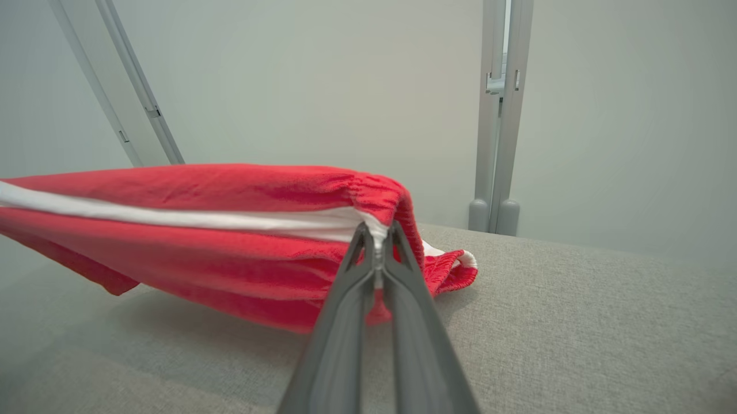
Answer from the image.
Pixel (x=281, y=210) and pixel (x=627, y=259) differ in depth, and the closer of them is pixel (x=281, y=210).
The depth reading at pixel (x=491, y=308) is 218 mm.
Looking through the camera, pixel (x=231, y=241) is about 139 mm away.
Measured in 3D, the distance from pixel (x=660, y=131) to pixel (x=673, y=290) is 361 mm.
